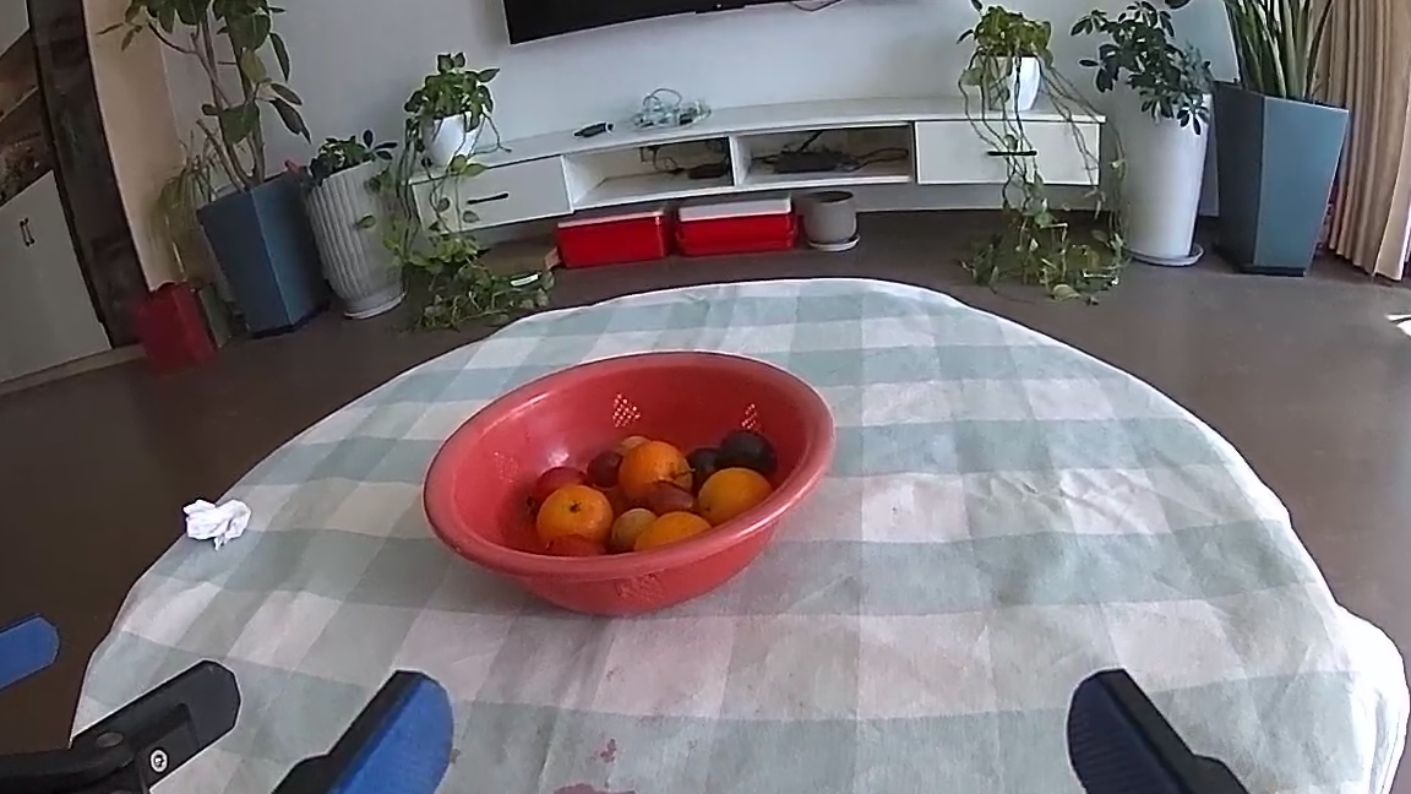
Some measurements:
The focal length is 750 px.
Drag the white tissue horizontally toward the nearest side edge of the frame. Which of its sides is at the back, left or right?
right
Would a small pan to the left move the white tissue closer to the edge of the picture?
no
